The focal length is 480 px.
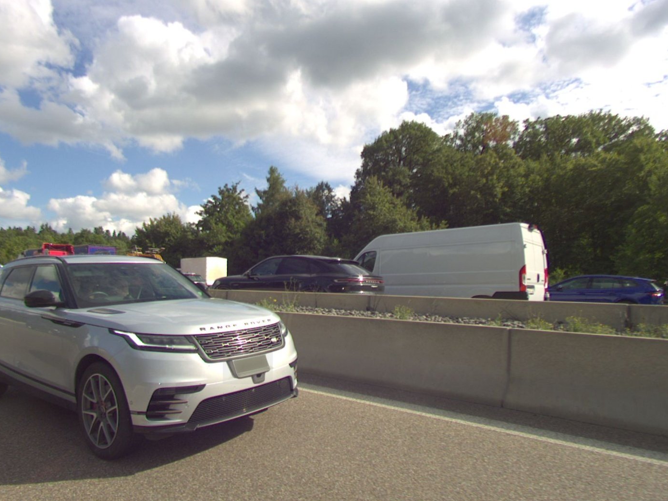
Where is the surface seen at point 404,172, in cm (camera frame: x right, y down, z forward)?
(775, -846, 5501)

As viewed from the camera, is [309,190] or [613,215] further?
[309,190]

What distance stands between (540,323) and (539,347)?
0.58 metres

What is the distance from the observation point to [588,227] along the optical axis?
141ft

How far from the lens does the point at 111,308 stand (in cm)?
542

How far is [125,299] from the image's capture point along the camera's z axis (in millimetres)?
6058

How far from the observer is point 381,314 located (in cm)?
729

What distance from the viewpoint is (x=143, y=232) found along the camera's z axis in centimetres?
6120

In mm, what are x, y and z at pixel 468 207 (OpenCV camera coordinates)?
(12722, -3954, 47410)

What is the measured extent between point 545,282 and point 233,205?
1909 inches

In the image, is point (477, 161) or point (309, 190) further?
point (309, 190)

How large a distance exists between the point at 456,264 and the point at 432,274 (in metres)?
0.67

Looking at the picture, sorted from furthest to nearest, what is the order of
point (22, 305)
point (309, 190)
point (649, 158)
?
point (309, 190), point (649, 158), point (22, 305)

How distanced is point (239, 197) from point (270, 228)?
1220cm

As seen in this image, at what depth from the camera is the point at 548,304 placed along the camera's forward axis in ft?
20.8

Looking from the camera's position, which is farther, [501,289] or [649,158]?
[649,158]

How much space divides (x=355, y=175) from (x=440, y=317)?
56.3 m

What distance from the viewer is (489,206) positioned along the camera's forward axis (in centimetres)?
4345

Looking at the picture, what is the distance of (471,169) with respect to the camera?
54.2 metres

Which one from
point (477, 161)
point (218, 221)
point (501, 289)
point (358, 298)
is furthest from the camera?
point (218, 221)

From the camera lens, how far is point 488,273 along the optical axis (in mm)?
11803

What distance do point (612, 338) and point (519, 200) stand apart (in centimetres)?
4294

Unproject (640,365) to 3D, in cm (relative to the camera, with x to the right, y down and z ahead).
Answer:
(280, 103, 465)
